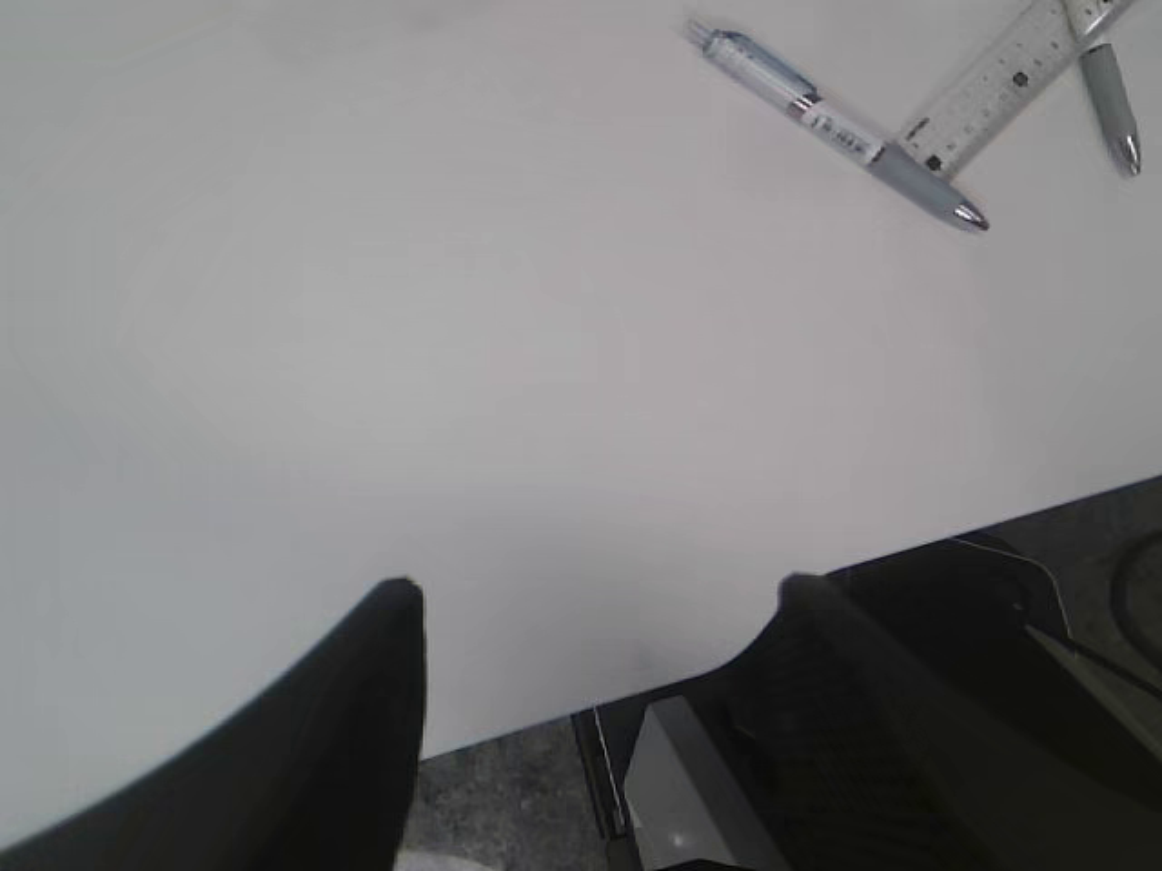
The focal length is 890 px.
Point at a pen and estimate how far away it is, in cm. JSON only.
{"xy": [1099, 62], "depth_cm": 37.7}
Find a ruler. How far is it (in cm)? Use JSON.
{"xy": [946, 135], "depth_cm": 37.7}
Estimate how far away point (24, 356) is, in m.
0.35
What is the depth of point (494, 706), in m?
0.35
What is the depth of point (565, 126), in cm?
36.8
